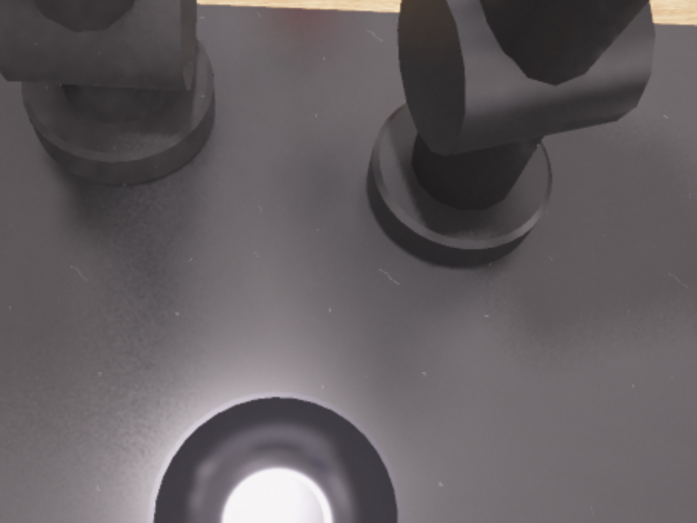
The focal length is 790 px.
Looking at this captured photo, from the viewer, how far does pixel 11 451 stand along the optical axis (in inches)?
17.12

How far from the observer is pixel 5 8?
0.397 meters

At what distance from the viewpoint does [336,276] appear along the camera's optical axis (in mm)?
501

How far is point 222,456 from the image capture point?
1.429 feet

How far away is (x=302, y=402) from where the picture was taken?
0.431 meters

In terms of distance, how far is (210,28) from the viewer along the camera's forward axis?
57.0cm

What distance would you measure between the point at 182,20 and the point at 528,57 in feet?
0.595

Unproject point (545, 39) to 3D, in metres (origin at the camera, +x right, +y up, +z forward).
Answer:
(0.083, 0.094, 0.338)

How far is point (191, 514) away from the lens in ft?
1.383

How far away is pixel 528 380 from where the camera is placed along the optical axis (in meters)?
0.487

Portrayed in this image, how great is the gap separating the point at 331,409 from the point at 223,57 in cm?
27.3

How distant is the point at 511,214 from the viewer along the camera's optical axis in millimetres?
493

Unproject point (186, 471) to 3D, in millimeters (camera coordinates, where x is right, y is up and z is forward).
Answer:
(-87, -113, 422)

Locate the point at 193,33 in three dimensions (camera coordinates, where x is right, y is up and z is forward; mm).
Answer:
(-93, 137, 473)
